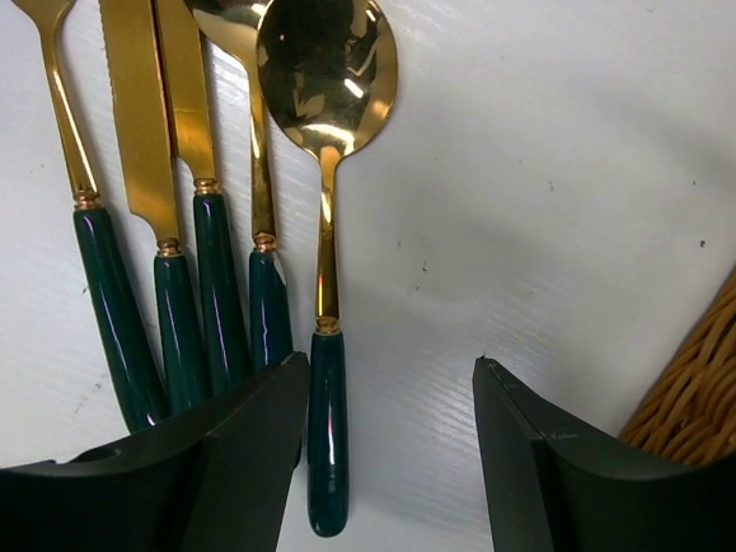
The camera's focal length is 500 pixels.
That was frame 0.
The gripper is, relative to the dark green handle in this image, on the right.
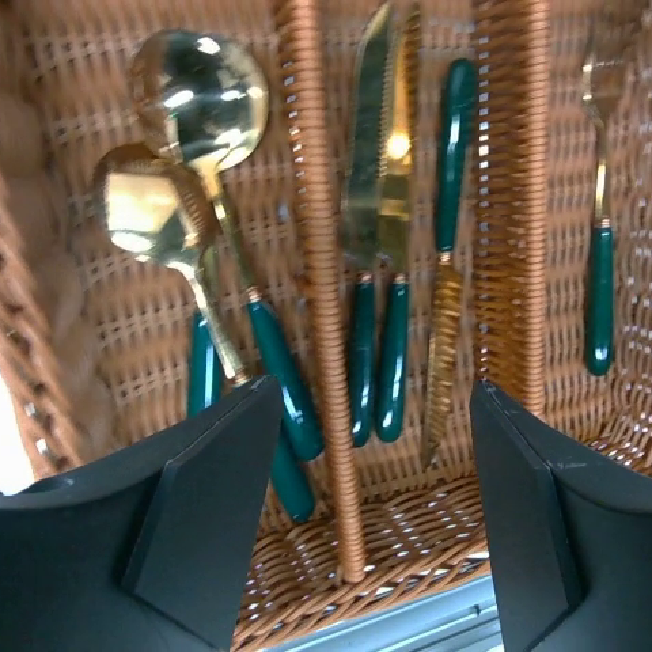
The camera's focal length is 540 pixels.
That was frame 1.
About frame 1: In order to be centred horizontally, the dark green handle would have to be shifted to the left.
